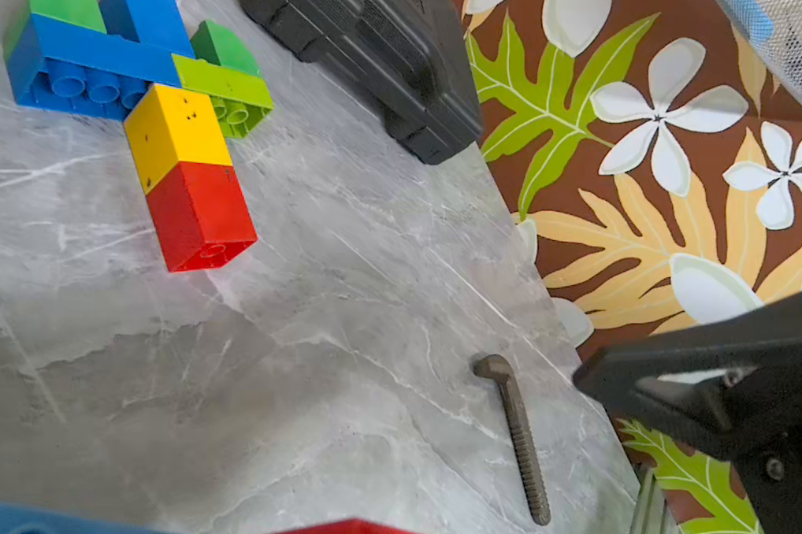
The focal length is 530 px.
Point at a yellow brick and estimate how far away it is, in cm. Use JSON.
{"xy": [175, 133], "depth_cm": 24.2}
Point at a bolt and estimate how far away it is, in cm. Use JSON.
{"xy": [490, 366], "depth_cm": 42.1}
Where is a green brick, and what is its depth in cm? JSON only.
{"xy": [238, 94], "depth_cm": 28.8}
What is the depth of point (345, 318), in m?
0.332
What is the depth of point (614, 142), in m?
0.615
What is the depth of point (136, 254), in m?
0.240
